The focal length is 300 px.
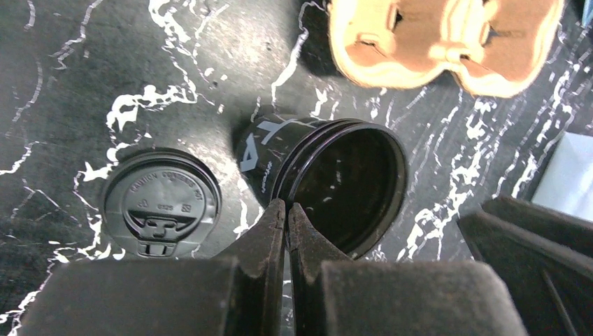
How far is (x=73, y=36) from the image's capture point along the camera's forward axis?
18.8 cm

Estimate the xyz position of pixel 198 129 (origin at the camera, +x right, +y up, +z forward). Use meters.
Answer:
(-0.071, 0.032, 0.234)

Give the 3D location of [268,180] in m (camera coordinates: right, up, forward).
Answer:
(-0.012, -0.005, 0.160)

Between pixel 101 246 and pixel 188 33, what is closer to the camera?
pixel 188 33

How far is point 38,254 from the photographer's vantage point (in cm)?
22.6

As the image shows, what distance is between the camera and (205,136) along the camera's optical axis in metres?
0.24

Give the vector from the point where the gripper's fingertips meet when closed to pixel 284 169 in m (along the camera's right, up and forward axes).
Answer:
(-0.001, 0.018, 0.000)

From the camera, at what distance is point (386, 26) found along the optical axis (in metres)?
0.25

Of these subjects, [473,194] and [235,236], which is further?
[473,194]

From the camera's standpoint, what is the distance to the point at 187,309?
1.18 inches

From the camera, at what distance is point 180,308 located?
0.03 m

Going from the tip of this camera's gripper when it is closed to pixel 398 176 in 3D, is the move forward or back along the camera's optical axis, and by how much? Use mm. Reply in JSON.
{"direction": "forward", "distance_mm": 37}

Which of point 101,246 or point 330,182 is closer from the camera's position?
point 330,182

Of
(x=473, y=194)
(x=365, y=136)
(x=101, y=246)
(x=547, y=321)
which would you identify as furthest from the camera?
(x=473, y=194)

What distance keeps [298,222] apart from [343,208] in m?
0.10

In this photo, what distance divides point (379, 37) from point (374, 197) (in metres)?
0.14

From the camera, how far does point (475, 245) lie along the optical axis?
0.14 metres

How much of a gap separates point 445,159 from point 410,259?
0.428 ft

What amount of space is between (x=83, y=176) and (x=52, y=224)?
0.04 meters

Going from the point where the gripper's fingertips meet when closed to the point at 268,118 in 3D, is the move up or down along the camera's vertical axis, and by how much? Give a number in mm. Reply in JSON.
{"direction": "up", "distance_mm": 55}

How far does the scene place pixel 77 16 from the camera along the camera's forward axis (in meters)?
0.18

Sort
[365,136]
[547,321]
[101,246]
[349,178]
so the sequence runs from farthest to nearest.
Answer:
[101,246] → [349,178] → [365,136] → [547,321]

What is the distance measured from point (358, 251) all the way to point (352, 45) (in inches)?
6.28

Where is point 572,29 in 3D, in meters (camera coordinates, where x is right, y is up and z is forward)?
(0.310, 0.155, 0.330)

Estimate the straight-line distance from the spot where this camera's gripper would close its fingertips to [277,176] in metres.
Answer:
0.02

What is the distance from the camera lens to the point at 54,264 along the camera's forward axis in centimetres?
23.2

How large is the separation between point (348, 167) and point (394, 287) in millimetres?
175
